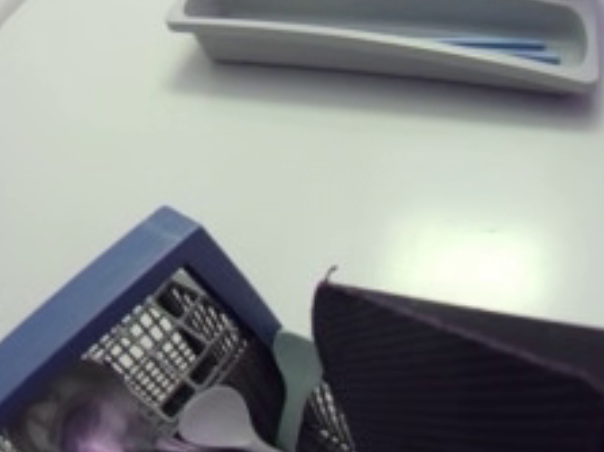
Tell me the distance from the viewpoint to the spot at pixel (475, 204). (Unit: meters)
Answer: Depth: 0.404 meters.
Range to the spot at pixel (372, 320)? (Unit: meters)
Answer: 0.094 meters or so.
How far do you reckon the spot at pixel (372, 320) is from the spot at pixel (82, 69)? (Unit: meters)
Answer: ~0.568 meters
